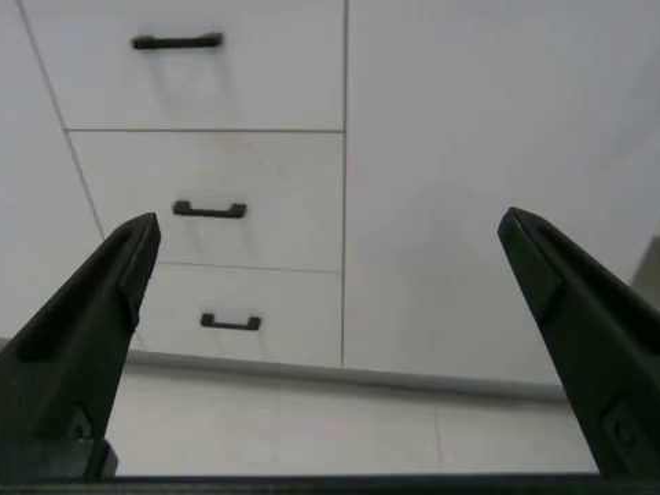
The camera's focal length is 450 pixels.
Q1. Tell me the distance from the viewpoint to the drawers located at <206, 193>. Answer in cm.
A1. 62.3 cm, roughly.

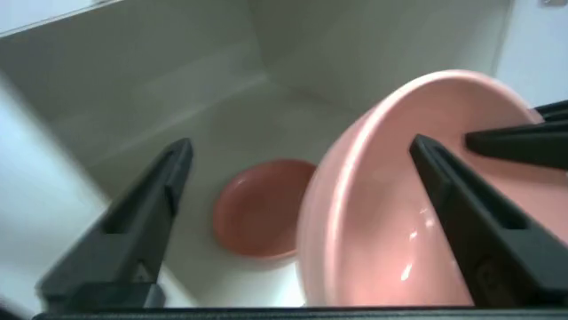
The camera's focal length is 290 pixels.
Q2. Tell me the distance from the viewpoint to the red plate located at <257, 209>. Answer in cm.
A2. 39.8 cm, roughly.

